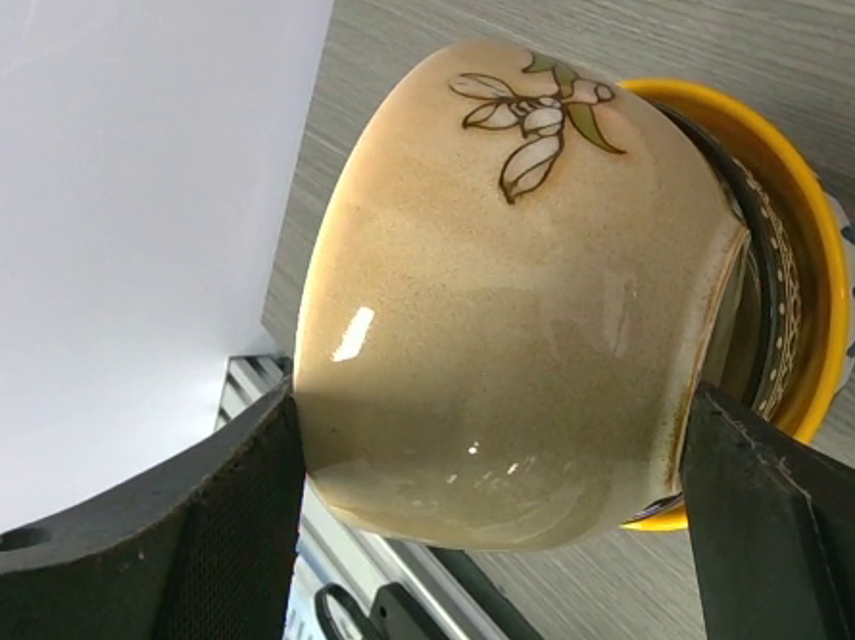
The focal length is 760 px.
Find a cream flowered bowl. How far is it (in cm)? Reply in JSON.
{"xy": [525, 268], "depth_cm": 12.3}
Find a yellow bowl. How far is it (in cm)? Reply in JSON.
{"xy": [746, 135], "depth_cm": 18.7}
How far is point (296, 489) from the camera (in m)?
0.135
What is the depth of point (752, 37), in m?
0.255
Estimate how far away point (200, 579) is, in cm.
9.1
